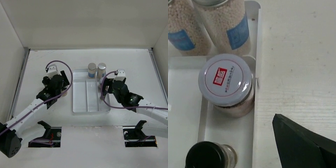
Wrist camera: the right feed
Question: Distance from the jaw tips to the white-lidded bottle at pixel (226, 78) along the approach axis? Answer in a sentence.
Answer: In the pointing direction, the distance still to close between the jaws and the white-lidded bottle at pixel (226, 78) is 7.6 cm.

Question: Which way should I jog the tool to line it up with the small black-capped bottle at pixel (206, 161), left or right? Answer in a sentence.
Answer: To line up with the small black-capped bottle at pixel (206, 161), the gripper must shift left.

